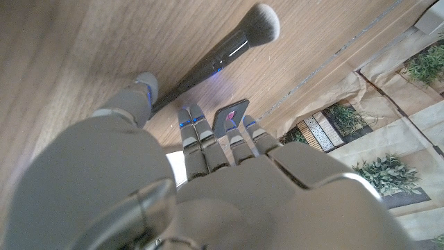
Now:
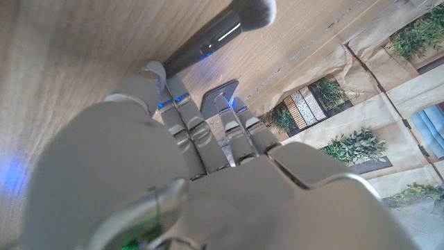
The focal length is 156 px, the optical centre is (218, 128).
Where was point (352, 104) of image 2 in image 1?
[371, 129]
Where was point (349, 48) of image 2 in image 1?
[362, 74]
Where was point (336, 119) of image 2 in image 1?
[355, 144]
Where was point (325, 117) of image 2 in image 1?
[343, 142]
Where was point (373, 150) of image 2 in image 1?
[403, 180]
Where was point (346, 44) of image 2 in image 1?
[358, 71]
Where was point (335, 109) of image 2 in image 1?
[353, 134]
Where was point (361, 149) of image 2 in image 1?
[389, 179]
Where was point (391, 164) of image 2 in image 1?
[429, 198]
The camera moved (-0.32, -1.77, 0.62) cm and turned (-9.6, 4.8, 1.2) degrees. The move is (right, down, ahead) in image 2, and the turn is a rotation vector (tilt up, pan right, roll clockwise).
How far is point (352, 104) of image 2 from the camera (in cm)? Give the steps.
Match in image 1: (371, 129)
Lens distortion: small
With the camera's turn undone = (371, 129) rotated by (9.6, -4.8, -1.2) degrees = (349, 101)
Shift in x = 349 - 352 = -3 px, too small to triangulate
Depth by eye ≈ 48.4 cm
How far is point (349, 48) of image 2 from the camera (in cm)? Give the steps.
Match in image 1: (362, 74)
Lens distortion: small, but non-square pixels can throw off triangulation
Depth by eye ≈ 48.9 cm
